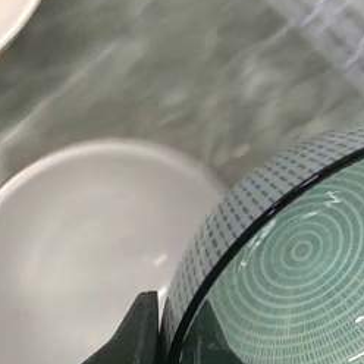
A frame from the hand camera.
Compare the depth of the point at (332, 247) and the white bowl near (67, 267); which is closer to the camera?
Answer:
the point at (332, 247)
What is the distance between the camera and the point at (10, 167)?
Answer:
~10.1 inches
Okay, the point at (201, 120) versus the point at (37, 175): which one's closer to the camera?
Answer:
the point at (37, 175)
